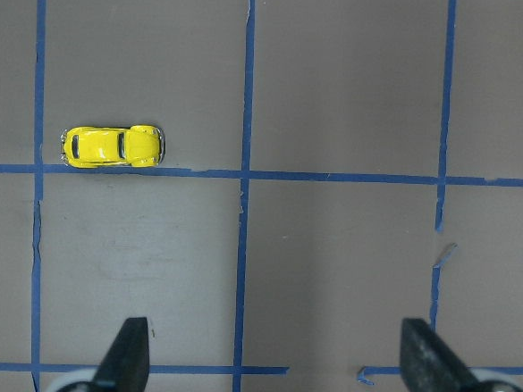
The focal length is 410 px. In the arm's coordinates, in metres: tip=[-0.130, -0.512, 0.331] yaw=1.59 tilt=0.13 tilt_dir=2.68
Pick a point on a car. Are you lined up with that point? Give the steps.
Car: pixel (139, 145)
Going straight down, the gripper lands at: (235, 227)
Offset right in the image ≈ -0.107 m
Offset up in the image ≈ 0.097 m
Image right, in the arm's axes = (cos(yaw), sin(yaw)) = (cos(1.59), sin(1.59)) = (-0.019, 1.000)
Image up, in the arm's axes = (-sin(yaw), cos(yaw)) = (-1.000, -0.019)
Move = offset right × image right + offset up × image up = -0.107 × (-0.019, 1.000) + 0.097 × (-1.000, -0.019) = (-0.095, -0.109) m
Goal = tip + move = (-0.130, -0.512) + (-0.095, -0.109) = (-0.225, -0.621) m
Length of the move = √((-0.095)² + (-0.109)²) = 0.145 m
Lined up (within 0.02 m)? 0.145 ≥ 0.02, so no
